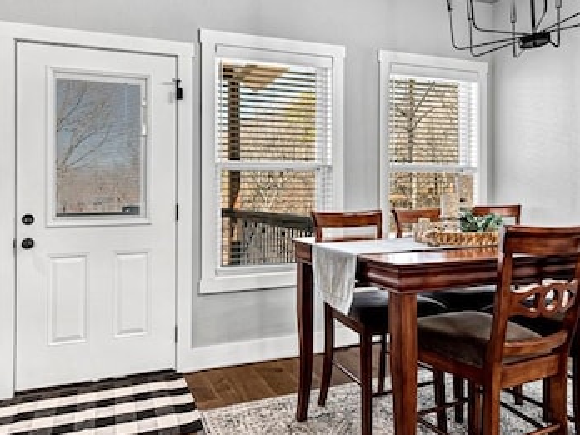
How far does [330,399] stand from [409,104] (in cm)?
231

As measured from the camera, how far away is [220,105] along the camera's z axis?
3244 mm

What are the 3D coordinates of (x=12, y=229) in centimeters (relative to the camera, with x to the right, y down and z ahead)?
(-160, 6, 274)

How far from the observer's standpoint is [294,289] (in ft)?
11.6

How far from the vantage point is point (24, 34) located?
8.81ft

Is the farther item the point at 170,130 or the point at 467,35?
the point at 467,35

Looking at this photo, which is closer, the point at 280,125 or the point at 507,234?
the point at 507,234

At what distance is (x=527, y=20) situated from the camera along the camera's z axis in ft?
12.5

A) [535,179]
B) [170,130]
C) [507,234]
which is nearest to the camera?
[507,234]

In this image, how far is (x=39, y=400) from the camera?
272 centimetres

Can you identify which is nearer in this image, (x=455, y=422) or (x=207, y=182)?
(x=455, y=422)

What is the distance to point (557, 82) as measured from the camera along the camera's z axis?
3.66 meters

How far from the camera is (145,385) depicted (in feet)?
9.65

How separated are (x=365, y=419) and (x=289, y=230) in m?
1.57

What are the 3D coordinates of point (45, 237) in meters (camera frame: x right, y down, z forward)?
(-1.44, 0.11, 2.83)

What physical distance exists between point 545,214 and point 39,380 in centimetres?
367

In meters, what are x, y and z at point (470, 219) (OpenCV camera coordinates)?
(0.84, 0.00, 2.36)

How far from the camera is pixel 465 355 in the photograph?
1.76 metres

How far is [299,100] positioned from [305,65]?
252 mm

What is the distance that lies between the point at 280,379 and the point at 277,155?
1480 mm

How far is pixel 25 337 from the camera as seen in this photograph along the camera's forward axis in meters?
2.81

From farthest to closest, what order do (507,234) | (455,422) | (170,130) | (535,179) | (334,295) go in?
(535,179), (170,130), (455,422), (334,295), (507,234)

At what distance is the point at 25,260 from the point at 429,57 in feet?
10.6
